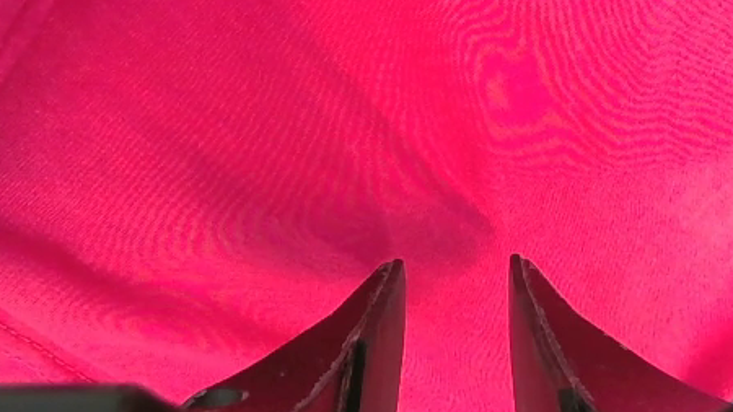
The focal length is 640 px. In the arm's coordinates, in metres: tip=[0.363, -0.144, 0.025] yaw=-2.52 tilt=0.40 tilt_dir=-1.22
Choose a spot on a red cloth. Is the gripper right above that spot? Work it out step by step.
Red cloth: at (264, 51)
Going straight down, the gripper lands at: (448, 249)
Offset right in the image ≈ -0.036 m
Offset up in the image ≈ 0.053 m
Image right, in the arm's axes = (cos(yaw), sin(yaw)) = (cos(-2.52), sin(-2.52)) = (-0.813, -0.582)
Image up, in the arm's axes = (-sin(yaw), cos(yaw)) = (0.582, -0.813)
Move = offset right · image right + offset up · image up = -0.036 · (-0.813, -0.582) + 0.053 · (0.582, -0.813) = (0.060, -0.022) m
Goal = tip + move = (0.363, -0.144) + (0.060, -0.022) = (0.423, -0.166) m
Distance to move = √(0.060² + (-0.022)²) = 0.064 m
Lined up (within 0.02 m)? 0.064 ≥ 0.02, so no
